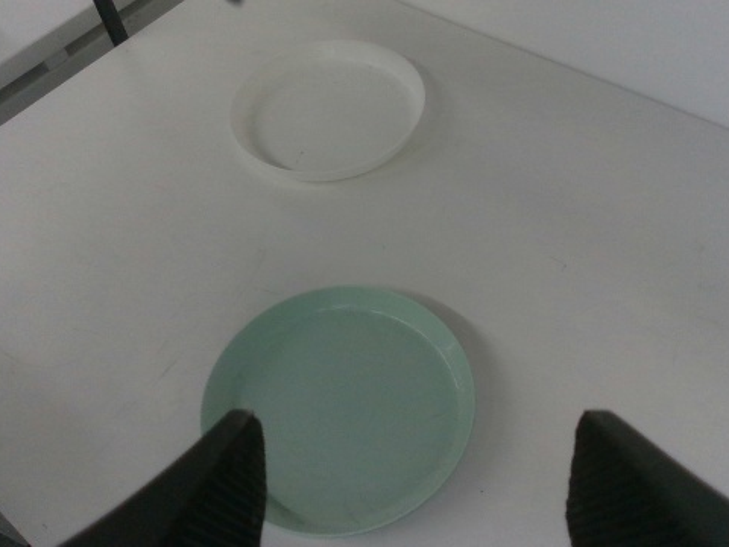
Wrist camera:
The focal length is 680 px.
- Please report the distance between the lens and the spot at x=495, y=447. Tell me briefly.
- Around 451mm.
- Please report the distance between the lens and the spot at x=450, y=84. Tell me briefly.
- Around 673mm.
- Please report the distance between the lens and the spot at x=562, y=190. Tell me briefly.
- Around 575mm.
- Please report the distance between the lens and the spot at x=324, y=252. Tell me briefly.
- Around 565mm.
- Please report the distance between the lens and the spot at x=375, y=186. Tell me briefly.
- Around 603mm.
